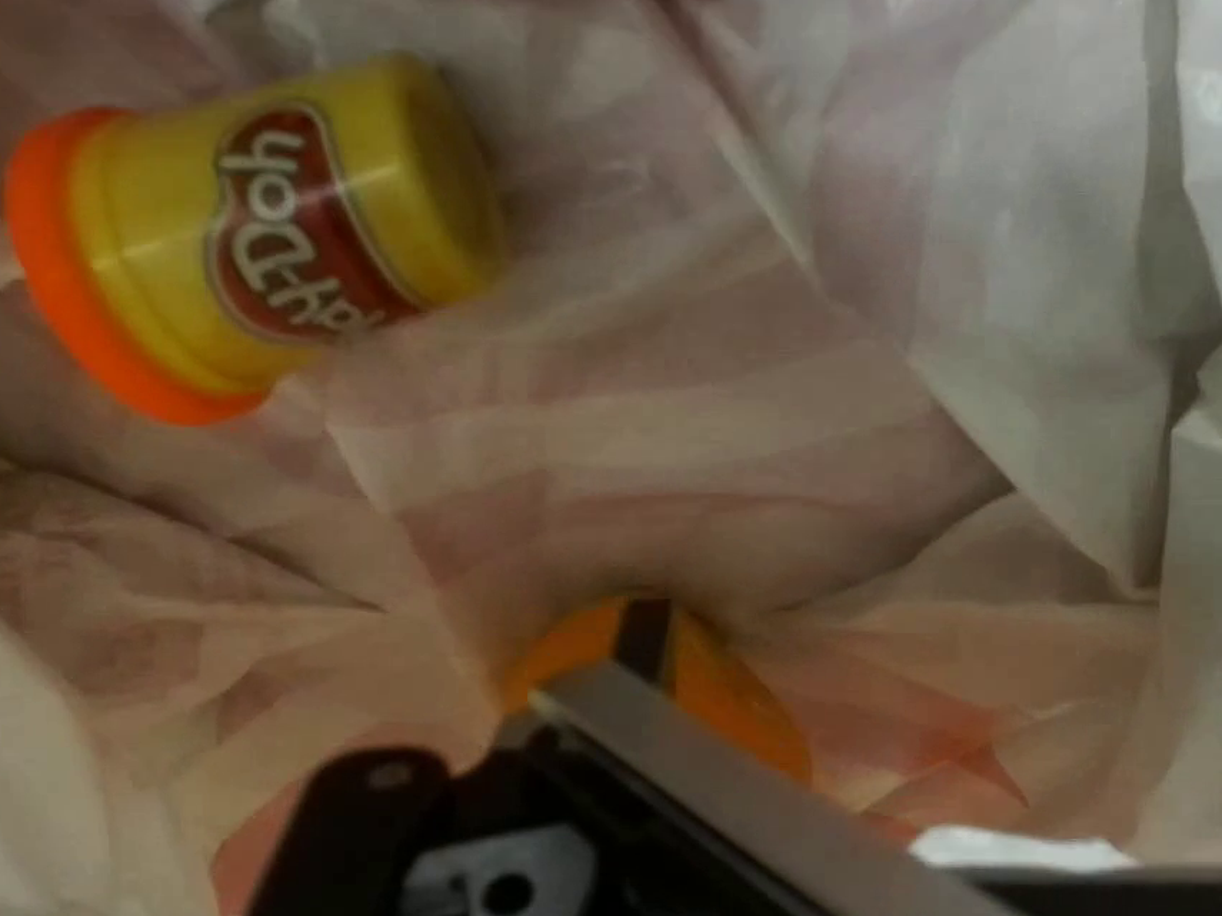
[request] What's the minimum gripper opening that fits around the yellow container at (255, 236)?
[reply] 1.7 inches.
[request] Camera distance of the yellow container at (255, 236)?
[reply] 5.9 inches.
